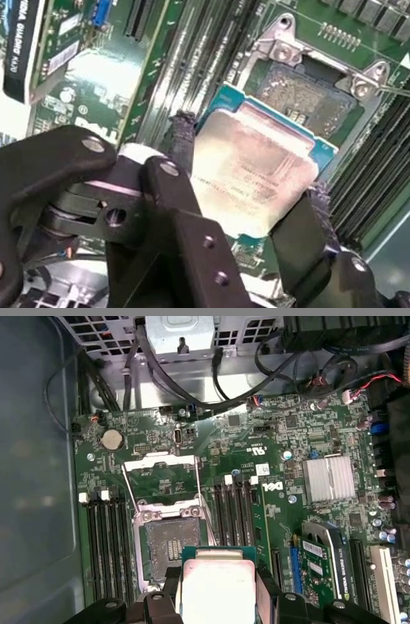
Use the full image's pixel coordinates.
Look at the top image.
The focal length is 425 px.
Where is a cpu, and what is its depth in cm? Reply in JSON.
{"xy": [243, 195], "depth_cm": 14.9}
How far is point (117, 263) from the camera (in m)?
0.108
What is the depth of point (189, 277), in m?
0.075
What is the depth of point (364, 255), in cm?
28.2
